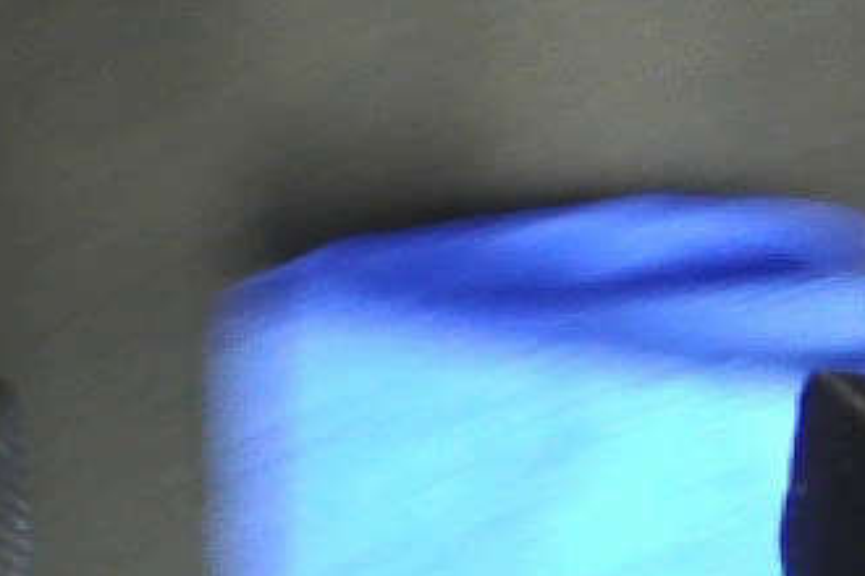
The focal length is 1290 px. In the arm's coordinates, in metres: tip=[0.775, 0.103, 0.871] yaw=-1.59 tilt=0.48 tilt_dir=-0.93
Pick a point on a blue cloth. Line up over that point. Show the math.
Blue cloth: pixel (501, 435)
Where the gripper would land: (116, 241)
Error right in the picture ≈ 0.078 m
Error up in the picture ≈ -0.043 m
Picture right, in the arm's axes = (cos(yaw), sin(yaw)) = (cos(-1.59), sin(-1.59)) = (-0.019, -1.000)
Picture up, in the arm's axes = (-sin(yaw), cos(yaw)) = (1.000, -0.019)
Move = error right * picture right + error up * picture up = 0.078 * (-0.019, -1.000) + (-0.043) * (1.000, -0.019) = (-0.044, -0.077) m
New position = tip + move = (0.775, 0.103) + (-0.044, -0.077) = (0.731, 0.026) m
Length of the move = sqrt((-0.044)^2 + (-0.077)^2) = 0.089 m
Lined up before moving (within 0.02 m)? 0.089 >= 0.02, so no
